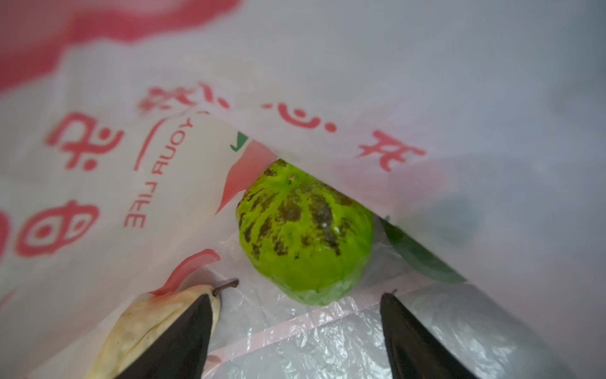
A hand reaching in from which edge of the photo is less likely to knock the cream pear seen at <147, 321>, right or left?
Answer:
right
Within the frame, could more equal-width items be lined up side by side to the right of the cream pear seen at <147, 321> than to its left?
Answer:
yes
